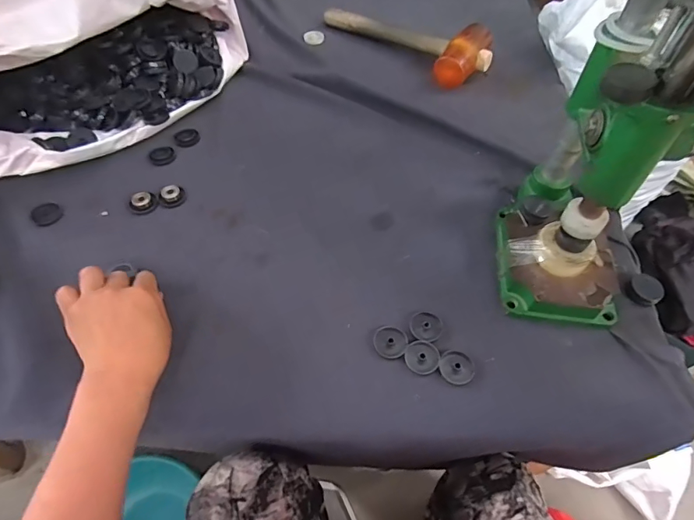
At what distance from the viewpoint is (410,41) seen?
0.704 meters

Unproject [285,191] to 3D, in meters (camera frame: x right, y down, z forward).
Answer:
(-0.079, -0.089, 0.566)

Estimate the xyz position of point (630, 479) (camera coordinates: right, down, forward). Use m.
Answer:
(0.516, 0.399, 0.789)

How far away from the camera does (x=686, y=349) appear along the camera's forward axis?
866 mm

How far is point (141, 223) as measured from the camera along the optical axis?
53.1 cm

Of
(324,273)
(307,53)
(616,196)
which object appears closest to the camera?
(616,196)

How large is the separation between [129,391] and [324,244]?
249 millimetres

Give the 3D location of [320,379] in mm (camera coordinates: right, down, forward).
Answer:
(-25, 116, 430)

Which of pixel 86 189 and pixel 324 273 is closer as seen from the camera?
pixel 324 273

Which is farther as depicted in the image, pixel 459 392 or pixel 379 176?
pixel 379 176

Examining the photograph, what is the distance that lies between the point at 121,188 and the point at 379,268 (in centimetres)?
34.3

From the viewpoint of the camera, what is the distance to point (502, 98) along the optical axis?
66.5 cm

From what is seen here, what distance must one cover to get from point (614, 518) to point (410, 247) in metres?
0.689

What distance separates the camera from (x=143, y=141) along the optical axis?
60.2 centimetres

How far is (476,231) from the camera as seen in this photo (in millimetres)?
522

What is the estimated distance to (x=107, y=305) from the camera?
0.381 meters

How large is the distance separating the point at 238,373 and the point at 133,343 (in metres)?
0.099

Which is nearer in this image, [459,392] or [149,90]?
[459,392]

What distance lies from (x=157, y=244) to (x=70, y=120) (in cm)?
22.4

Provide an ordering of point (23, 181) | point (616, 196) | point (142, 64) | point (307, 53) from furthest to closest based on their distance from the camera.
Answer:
point (307, 53)
point (142, 64)
point (23, 181)
point (616, 196)

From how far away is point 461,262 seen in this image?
0.493m

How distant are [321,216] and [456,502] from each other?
1.126ft

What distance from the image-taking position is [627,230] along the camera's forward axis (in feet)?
3.248
